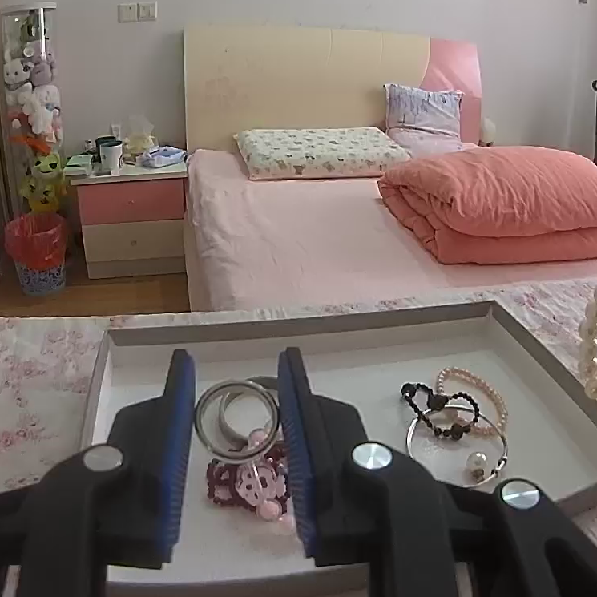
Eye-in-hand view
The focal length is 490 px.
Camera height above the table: 23.1 cm
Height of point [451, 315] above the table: 2.3 cm
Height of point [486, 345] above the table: 0.0 cm
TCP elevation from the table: 14.6 cm
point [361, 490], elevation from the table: 16.6 cm
